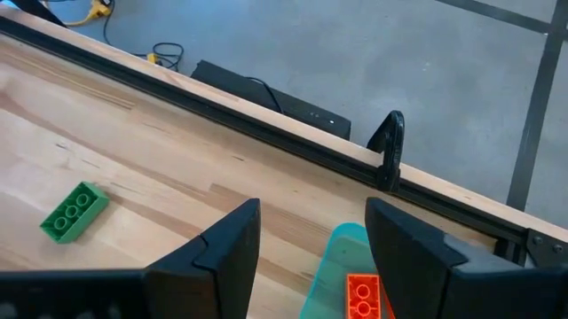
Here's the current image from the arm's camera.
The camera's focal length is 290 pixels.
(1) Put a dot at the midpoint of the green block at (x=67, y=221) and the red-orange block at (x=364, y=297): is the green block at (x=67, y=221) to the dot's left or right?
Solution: left
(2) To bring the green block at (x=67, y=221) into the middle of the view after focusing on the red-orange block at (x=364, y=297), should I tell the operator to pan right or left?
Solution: left
